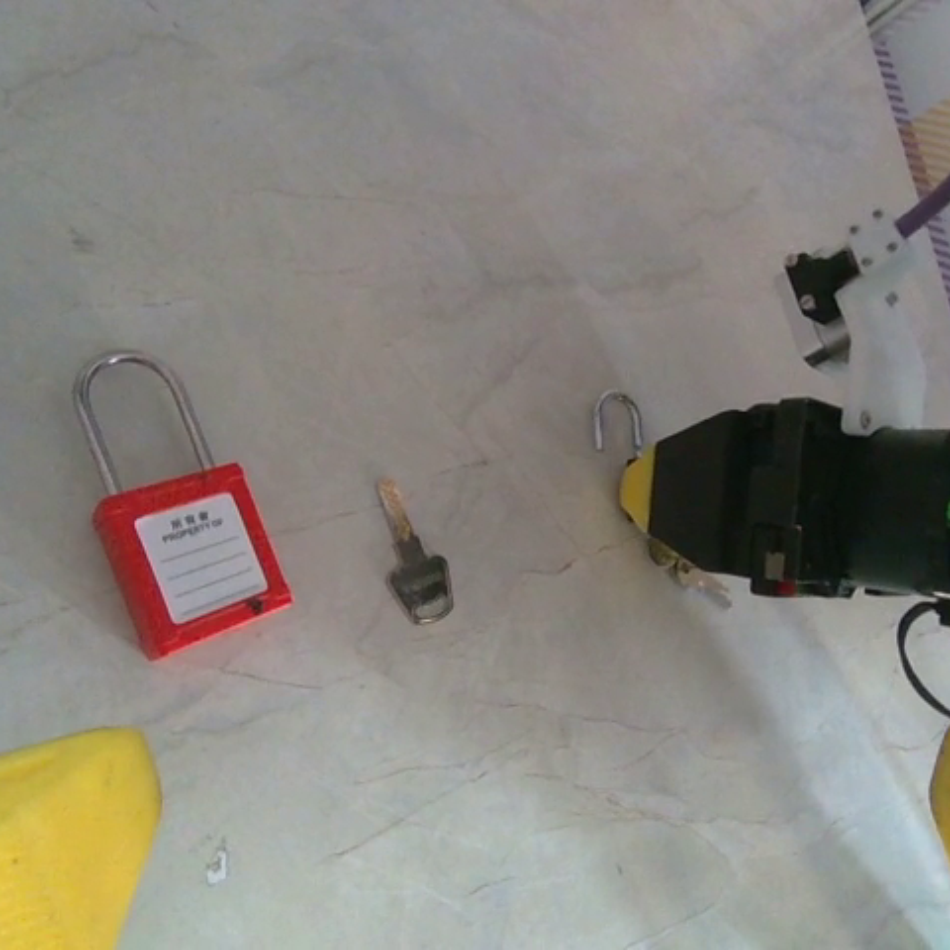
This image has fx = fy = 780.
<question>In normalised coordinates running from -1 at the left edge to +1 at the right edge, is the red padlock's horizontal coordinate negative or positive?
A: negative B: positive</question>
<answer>A: negative</answer>
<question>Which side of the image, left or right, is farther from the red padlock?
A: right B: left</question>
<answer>A: right</answer>
